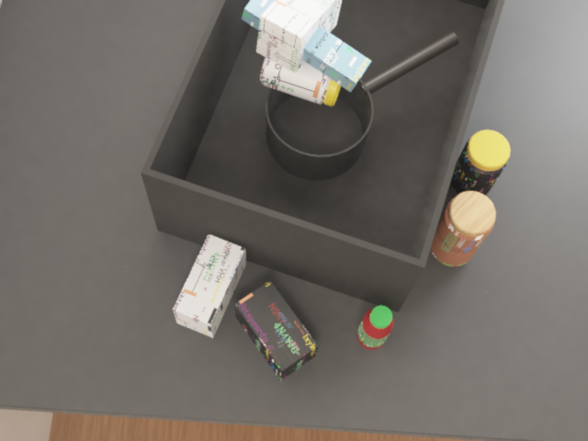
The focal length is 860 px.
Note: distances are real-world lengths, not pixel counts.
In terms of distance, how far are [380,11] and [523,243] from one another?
0.486 metres

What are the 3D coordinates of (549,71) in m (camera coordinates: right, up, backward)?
(0.448, 0.261, -1.501)

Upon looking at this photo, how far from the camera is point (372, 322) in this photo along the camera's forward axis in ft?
3.968

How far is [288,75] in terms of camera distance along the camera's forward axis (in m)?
1.298

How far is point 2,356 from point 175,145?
1.336 feet

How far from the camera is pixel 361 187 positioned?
4.593 ft

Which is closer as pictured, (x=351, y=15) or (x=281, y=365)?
(x=281, y=365)

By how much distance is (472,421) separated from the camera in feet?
4.177

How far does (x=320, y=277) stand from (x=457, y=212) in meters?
0.228

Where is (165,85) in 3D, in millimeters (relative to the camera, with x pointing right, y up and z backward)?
(-218, 229, -1456)

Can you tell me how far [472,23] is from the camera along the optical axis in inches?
60.10

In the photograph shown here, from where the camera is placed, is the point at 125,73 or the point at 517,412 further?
the point at 125,73

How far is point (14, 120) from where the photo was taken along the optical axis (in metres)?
1.420

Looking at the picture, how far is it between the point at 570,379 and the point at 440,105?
497mm

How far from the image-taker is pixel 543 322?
1.333 m

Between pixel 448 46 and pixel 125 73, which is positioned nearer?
pixel 448 46

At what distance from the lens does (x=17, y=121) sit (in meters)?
1.419
